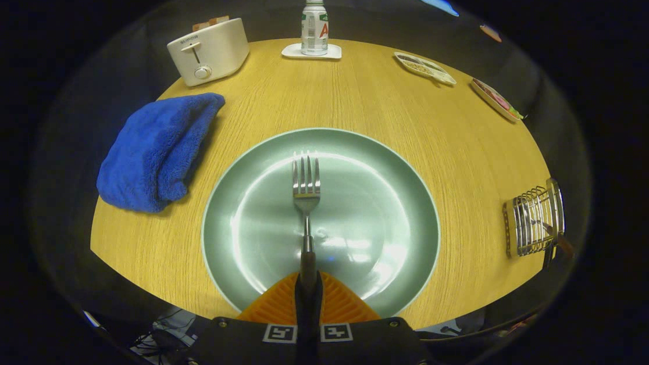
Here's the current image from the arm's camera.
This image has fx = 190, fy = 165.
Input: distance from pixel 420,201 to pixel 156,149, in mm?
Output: About 246 mm.
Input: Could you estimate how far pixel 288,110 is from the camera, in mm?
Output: The camera is 230 mm from pixel 288,110.
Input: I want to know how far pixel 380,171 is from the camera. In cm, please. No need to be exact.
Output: I'd estimate 18 cm.
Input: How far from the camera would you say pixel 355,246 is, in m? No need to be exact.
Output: Depth: 0.15 m.
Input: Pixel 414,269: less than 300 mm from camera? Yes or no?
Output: yes
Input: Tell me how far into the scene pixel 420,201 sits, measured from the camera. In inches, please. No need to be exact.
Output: The camera is 6 in from pixel 420,201.
